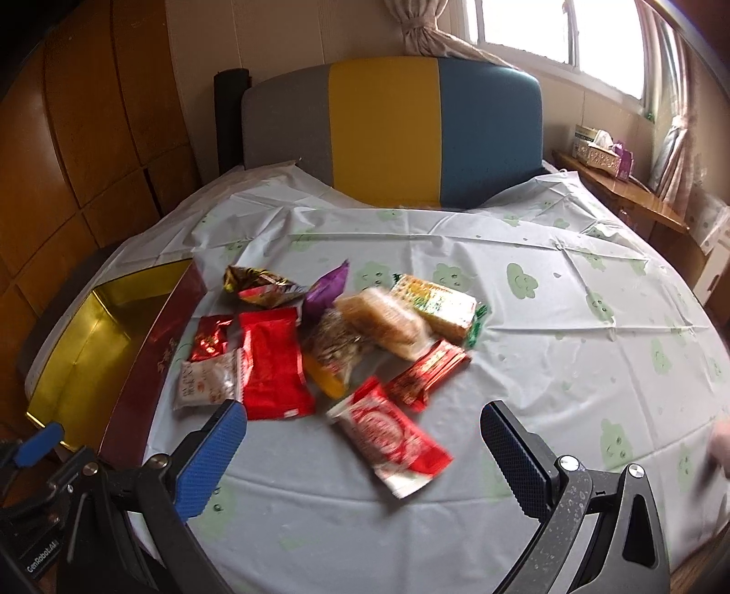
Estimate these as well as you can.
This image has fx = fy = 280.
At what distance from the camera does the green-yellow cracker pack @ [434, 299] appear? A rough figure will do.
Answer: 11 inches
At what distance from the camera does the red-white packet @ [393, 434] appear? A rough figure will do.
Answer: 7 inches
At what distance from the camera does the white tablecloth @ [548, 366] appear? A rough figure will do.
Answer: 9 inches
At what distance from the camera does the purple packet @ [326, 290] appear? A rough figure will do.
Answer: 10 inches
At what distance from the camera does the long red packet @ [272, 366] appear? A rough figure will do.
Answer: 9 inches
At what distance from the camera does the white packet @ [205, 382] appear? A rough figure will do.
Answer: 9 inches
